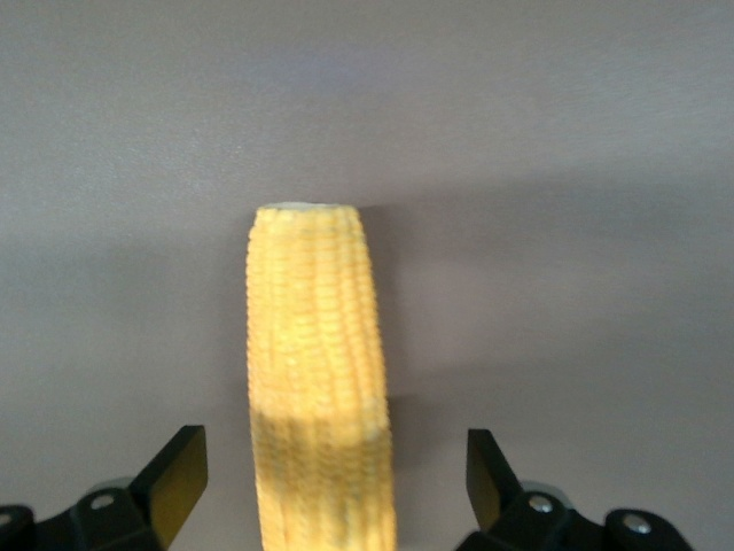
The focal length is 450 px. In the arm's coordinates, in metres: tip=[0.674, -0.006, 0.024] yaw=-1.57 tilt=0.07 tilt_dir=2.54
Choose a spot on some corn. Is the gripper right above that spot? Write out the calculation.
Corn: pixel (319, 425)
Going straight down, the gripper lands at: (340, 439)
Error right in the picture ≈ -0.003 m
Error up in the picture ≈ 0.020 m
Picture right, in the arm's axes = (cos(yaw), sin(yaw)) = (cos(-1.57), sin(-1.57)) = (0.001, -1.000)
Picture up, in the arm's axes = (-sin(yaw), cos(yaw)) = (1.000, 0.001)
Move = error right × picture right + error up × picture up = -0.003 × (0.001, -1.000) + 0.020 × (1.000, 0.001) = (0.020, 0.003) m
Target = tip + move = (0.674, -0.006) + (0.020, 0.003) = (0.694, -0.003) m
Distance to move = √(0.020² + 0.003²) = 0.02022 m
Lined up (within 0.02 m)? 0.02022 ≥ 0.02, so no
